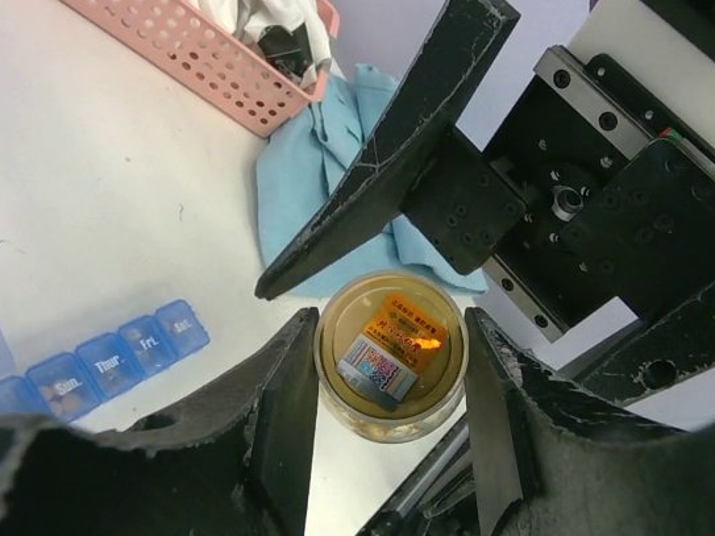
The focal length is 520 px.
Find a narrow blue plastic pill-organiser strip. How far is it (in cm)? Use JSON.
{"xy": [66, 385], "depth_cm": 29.8}
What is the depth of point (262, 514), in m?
0.081
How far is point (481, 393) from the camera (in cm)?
11.6
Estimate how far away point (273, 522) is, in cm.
8.7
